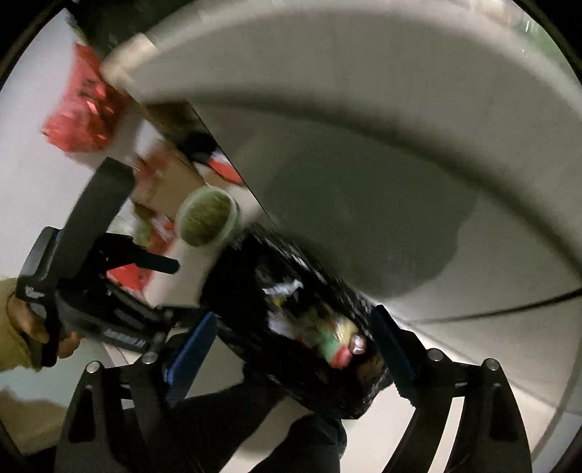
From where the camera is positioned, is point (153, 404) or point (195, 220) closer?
point (153, 404)

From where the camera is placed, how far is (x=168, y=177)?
2.668 feet

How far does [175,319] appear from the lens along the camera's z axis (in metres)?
0.154

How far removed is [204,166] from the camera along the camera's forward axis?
1.035 meters

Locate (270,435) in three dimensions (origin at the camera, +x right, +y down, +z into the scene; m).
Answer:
(-0.070, 0.584, 0.534)

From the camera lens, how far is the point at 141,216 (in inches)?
33.65

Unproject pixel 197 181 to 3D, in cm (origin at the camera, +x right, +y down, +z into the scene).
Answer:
(-45.5, -34.0, 96.6)

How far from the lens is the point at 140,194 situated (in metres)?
0.778

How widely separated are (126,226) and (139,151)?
0.399 m

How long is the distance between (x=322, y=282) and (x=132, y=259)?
1.025 ft

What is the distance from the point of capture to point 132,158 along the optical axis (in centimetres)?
86.1

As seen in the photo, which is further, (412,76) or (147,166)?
(147,166)

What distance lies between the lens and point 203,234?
36.39 inches

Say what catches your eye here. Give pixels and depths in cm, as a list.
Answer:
- cardboard box (164, 185): 81.2 cm

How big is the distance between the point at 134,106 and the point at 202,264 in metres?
0.824

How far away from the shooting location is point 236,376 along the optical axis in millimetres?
730

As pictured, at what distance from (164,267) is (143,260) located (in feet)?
0.093

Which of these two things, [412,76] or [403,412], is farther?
[403,412]
